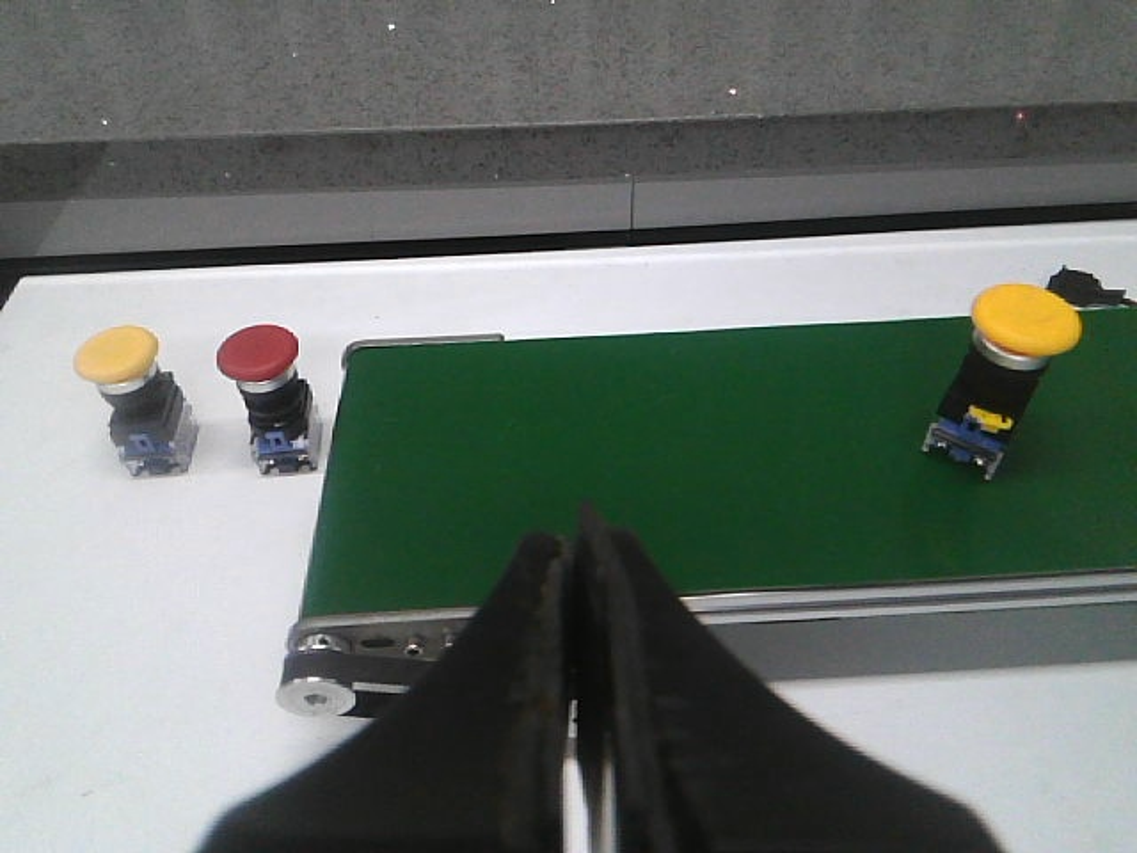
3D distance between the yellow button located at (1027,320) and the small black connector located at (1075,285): 267mm.
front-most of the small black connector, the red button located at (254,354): The red button.
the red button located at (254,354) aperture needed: 38mm.
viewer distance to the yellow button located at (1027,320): 329mm.
